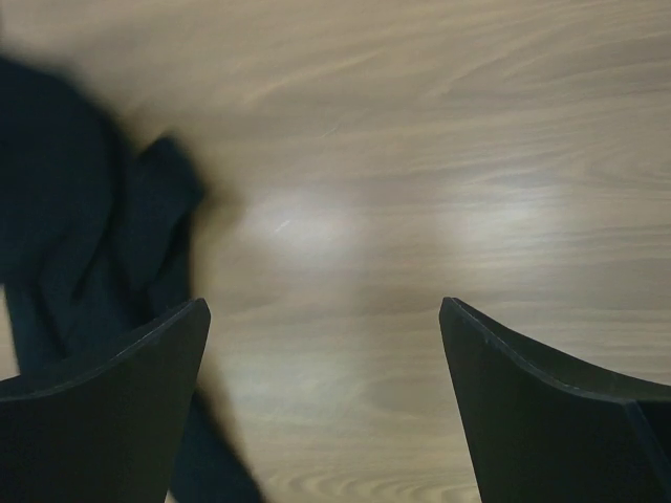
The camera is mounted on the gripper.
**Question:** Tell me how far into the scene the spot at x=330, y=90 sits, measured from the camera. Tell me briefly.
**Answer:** Seen from the camera, the spot at x=330, y=90 lies at a depth of 28.9 centimeters.

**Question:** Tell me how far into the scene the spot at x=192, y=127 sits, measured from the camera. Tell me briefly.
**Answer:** Seen from the camera, the spot at x=192, y=127 lies at a depth of 31.3 centimeters.

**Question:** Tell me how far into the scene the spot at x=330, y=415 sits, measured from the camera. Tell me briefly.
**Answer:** Seen from the camera, the spot at x=330, y=415 lies at a depth of 29.4 centimeters.

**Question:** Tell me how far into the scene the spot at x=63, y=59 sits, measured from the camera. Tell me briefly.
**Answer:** Seen from the camera, the spot at x=63, y=59 lies at a depth of 33.7 centimeters.

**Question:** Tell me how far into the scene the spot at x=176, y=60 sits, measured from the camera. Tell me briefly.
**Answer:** Seen from the camera, the spot at x=176, y=60 lies at a depth of 31.5 centimeters.

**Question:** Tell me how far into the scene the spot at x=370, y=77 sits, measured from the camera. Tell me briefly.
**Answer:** Seen from the camera, the spot at x=370, y=77 lies at a depth of 28.2 centimeters.

